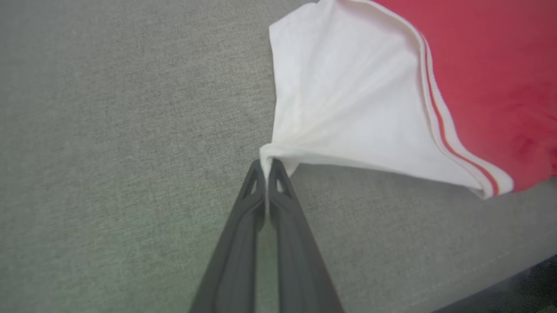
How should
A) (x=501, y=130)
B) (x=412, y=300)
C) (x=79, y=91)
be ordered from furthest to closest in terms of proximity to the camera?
(x=79, y=91) → (x=501, y=130) → (x=412, y=300)

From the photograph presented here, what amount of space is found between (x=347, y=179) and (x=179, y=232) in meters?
0.095

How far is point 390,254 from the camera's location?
0.107m

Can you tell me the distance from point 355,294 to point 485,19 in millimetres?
212

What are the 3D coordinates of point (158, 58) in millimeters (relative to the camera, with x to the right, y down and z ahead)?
(-85, -67, 151)

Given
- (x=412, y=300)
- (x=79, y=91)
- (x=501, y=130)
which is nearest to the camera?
(x=412, y=300)

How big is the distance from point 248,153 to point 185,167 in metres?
0.037

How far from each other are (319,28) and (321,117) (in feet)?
0.232

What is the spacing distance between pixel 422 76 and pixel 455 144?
48 millimetres

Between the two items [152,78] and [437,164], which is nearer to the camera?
[437,164]

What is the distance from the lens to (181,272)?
10.6 centimetres

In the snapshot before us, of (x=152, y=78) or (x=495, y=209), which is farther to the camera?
(x=152, y=78)

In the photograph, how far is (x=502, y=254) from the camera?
103 mm

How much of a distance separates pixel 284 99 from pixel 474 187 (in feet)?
0.388

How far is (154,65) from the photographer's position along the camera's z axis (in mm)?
148

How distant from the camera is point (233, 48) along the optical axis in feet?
0.490

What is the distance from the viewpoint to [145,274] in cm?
10.6

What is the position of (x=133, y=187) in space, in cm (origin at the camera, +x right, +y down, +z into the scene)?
(-8.1, 2.1, 12.0)

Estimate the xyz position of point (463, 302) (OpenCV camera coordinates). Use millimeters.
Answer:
(93, 75, 99)

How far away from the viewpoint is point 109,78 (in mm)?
147

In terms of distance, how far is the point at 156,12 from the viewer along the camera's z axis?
172 mm

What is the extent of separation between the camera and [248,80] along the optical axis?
0.139 metres

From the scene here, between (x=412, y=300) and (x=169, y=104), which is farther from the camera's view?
(x=169, y=104)
